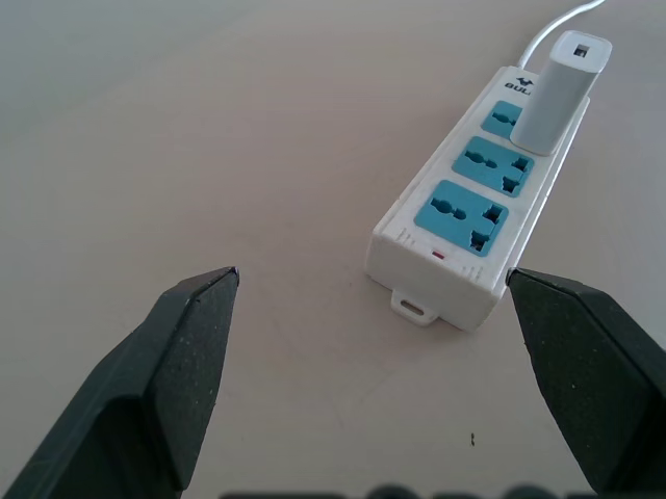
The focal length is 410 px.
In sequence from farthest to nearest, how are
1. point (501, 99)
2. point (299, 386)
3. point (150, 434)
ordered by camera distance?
point (501, 99), point (299, 386), point (150, 434)

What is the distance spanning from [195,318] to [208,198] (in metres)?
0.172

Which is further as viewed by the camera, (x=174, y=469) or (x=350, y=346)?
(x=350, y=346)

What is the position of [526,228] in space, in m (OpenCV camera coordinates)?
(0.085, -0.010, 0.179)

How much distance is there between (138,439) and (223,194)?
0.619 feet

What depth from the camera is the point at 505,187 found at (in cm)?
19.8

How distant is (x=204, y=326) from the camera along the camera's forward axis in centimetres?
8.0

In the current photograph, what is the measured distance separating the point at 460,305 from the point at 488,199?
51mm

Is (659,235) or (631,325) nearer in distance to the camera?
(631,325)

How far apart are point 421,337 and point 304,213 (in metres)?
0.093

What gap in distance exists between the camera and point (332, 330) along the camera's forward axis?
19.1cm

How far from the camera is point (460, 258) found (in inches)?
6.53

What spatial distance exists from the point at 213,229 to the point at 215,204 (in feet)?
0.059

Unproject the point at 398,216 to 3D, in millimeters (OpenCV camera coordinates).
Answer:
(28, -15, 177)

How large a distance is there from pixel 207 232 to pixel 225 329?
135 mm

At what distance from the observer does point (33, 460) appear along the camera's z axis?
53 millimetres

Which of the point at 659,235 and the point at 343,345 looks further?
the point at 659,235

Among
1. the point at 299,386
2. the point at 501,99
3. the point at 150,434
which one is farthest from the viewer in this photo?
the point at 501,99

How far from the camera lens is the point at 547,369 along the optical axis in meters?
0.085

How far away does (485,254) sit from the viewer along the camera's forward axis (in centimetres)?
16.7

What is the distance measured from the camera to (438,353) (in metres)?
0.187

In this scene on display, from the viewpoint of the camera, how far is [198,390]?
0.247 ft

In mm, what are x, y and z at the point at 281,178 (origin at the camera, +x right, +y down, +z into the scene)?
(-31, -44, 247)
